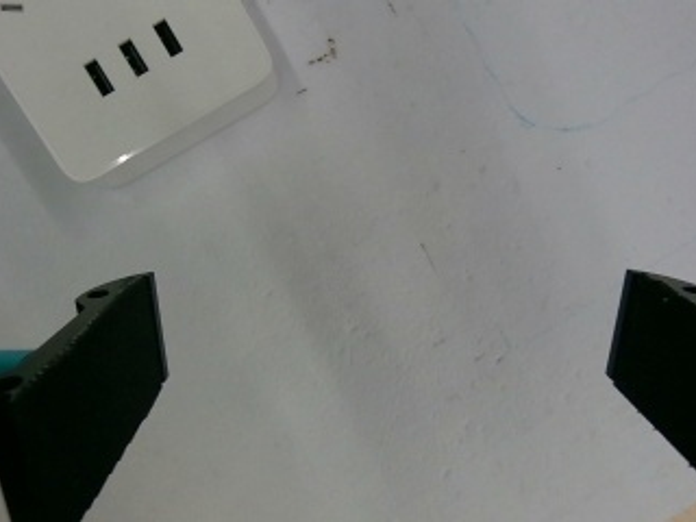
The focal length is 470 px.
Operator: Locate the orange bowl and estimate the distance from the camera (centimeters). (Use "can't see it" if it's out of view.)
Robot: can't see it
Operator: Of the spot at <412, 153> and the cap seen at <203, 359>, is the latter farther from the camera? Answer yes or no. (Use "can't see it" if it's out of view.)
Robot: can't see it
